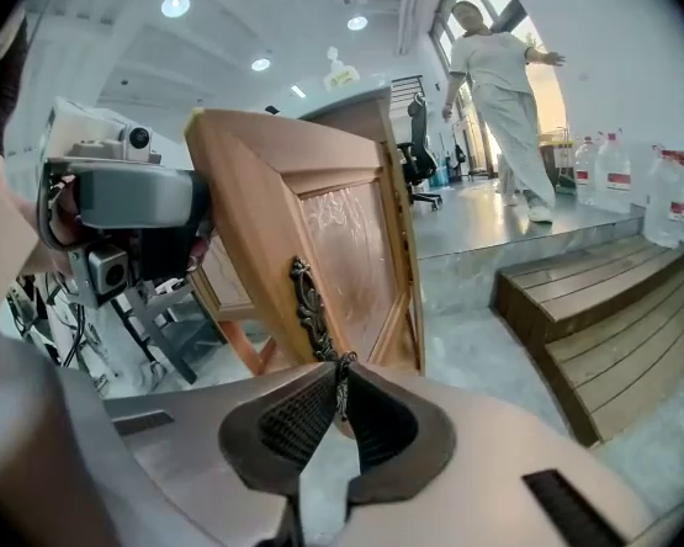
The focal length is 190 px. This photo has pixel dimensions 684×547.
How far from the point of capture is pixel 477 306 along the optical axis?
755 millimetres

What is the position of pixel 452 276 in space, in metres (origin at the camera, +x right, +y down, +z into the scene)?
(0.476, 0.013, 0.731)

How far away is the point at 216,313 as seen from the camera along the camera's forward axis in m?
0.49

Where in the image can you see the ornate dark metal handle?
(309,308)

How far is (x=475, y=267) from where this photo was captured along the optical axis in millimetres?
695

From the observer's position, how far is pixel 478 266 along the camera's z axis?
689mm

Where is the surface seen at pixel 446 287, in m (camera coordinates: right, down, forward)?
(0.462, 0.062, 0.757)

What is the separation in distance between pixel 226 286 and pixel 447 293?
84.8 centimetres

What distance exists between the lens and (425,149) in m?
1.39

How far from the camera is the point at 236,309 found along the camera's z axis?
462 millimetres

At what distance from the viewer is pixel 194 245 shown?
0.386 ft

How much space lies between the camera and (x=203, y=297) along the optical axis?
0.47 m
